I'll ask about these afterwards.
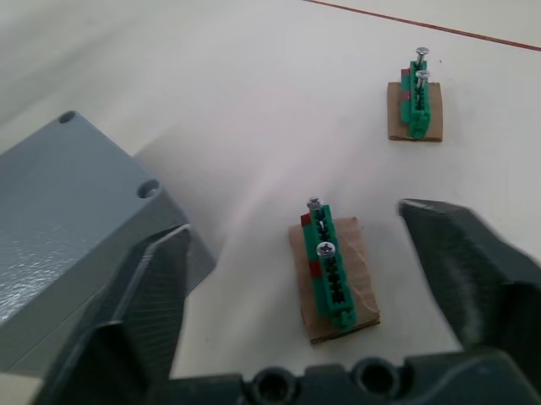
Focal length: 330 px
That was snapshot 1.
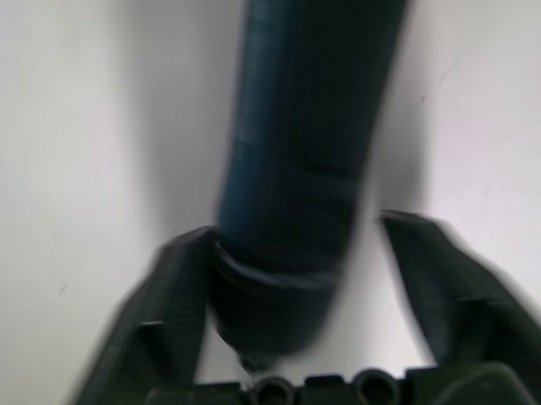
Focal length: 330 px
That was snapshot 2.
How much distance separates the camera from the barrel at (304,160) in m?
0.084
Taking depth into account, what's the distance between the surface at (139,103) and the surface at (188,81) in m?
0.020
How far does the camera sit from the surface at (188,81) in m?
0.108
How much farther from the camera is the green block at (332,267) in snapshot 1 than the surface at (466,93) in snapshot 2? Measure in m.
0.027
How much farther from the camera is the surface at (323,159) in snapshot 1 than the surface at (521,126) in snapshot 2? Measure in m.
0.079
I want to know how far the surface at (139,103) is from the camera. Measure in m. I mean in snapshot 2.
0.114
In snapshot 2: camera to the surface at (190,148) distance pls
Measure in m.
0.114
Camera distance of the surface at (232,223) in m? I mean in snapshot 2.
0.088
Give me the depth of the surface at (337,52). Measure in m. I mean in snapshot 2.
0.078
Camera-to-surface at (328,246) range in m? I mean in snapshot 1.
0.120
